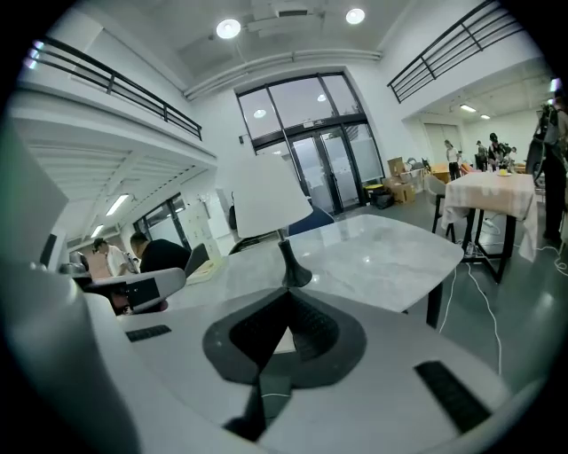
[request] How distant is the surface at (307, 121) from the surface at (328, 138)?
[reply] 2.5 ft
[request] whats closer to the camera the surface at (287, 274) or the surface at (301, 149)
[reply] the surface at (287, 274)
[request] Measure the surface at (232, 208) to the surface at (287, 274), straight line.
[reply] 10.1 ft
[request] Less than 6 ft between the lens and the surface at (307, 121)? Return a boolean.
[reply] false
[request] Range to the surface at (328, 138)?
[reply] 10.8 ft
